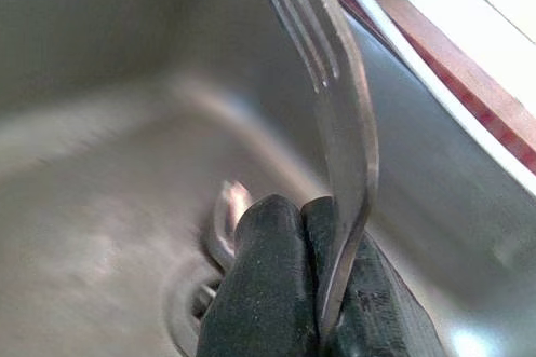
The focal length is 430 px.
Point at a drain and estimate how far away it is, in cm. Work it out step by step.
Position in the image: (193, 288)
Endpoints: (175, 345), (204, 260)
Size in pixels = sqrt((204 - 175)**2 + (345 - 260)**2) = 90 px
Physical size ~ 6.2 cm
Depth = focal length * physical size / size in pixels = 430 * 6.2 / 90 = 29.6 cm
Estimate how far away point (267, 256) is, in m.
0.069
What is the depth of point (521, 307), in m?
0.311
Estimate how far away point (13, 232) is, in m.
0.264
